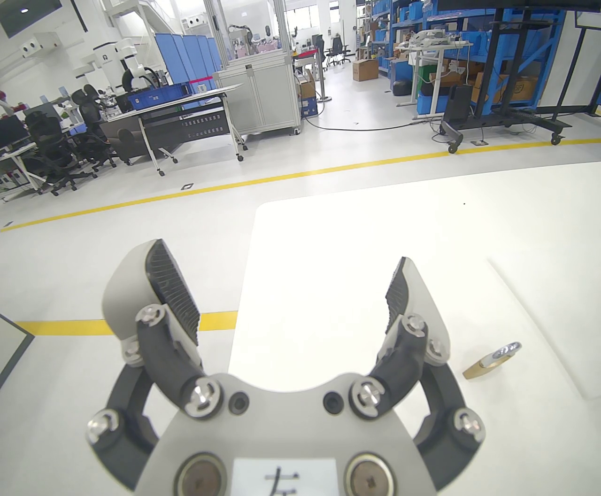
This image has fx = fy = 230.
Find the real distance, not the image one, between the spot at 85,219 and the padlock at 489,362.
Approximately 346.6 centimeters.

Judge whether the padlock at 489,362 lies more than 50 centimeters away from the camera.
No.

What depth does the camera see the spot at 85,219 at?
247.2 centimeters, roughly.

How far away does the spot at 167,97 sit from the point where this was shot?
Its depth is about 246.9 centimeters.

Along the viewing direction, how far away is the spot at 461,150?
Around 200.4 centimeters.

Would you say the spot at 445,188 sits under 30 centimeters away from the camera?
No.

